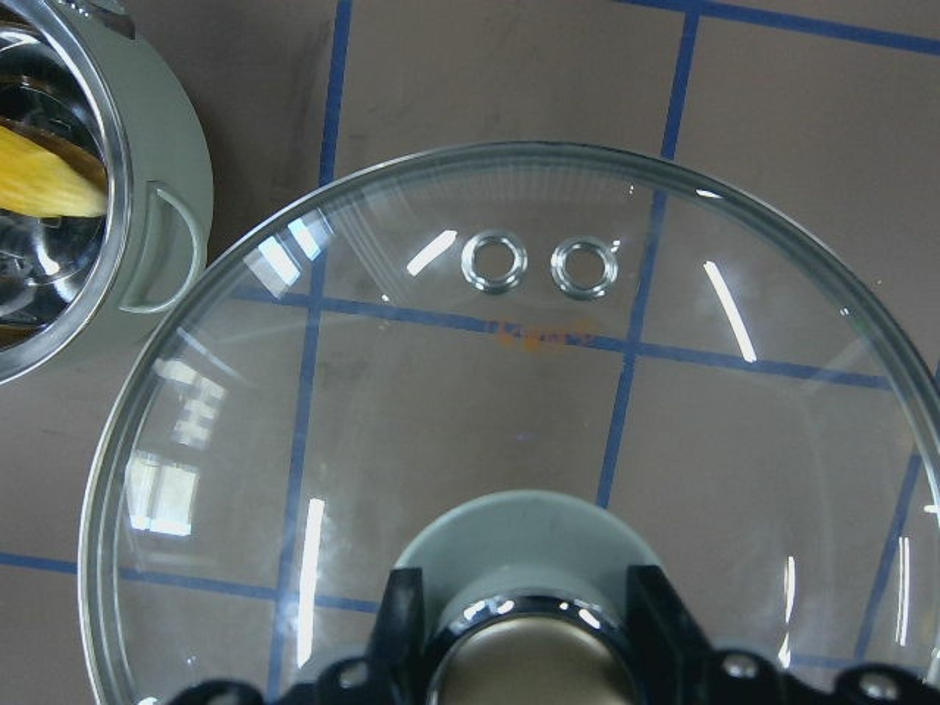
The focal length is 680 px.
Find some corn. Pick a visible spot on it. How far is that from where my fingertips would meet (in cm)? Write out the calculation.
Where the fingertips would meet: pixel (524, 603), depth ≈ 16.0 cm
Corn: pixel (40, 187), depth ≈ 39.5 cm
Ahead = object depth - fingertip depth = 39.5 - 16.0 = 23.5 cm
Right of the fingertips ≈ -26.8 cm
Down from the fingertips ≈ -15.4 cm
Straight-line distance = √(ahead² + right² + down²) = √(23.5² + (-26.8)² + (-15.4)²) = 38.8 cm
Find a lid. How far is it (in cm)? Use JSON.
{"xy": [765, 485], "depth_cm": 44.0}
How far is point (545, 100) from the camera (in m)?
0.47
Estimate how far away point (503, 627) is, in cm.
12.5
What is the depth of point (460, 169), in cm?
18.7
